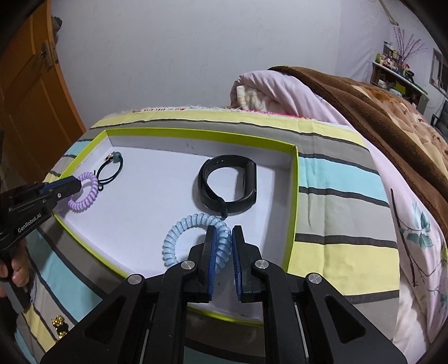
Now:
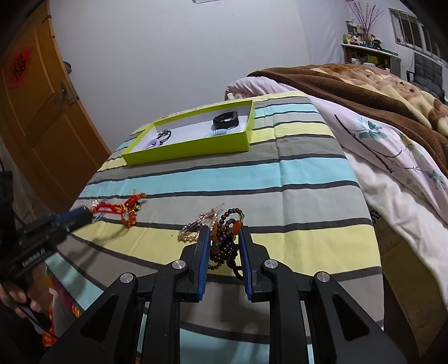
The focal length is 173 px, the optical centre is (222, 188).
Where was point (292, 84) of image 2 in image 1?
[334, 104]
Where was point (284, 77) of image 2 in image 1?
[324, 88]
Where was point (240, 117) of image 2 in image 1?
[259, 172]
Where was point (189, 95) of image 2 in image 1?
[191, 73]
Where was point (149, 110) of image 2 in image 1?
[140, 82]
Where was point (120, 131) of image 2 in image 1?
[103, 103]
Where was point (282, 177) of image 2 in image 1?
out of view
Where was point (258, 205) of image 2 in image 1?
out of view
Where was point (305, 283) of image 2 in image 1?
on the gripper
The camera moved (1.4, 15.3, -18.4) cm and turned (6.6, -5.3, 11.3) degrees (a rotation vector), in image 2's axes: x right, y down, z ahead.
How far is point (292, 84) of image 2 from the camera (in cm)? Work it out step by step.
In image 1: (334, 104)
Lens distortion: too large to triangulate
Estimated depth: about 51.9 cm
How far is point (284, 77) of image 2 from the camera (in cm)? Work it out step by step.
In image 1: (324, 88)
Lens distortion: too large to triangulate
Estimated depth: about 54.7 cm
